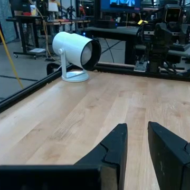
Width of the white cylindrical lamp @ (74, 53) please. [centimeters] 13.9 cm
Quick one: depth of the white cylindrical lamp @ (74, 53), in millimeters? 571 mm
